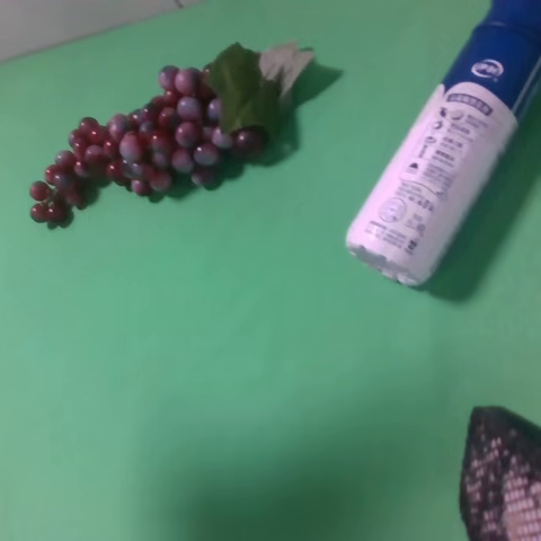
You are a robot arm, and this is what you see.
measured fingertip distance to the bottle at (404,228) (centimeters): 26.0
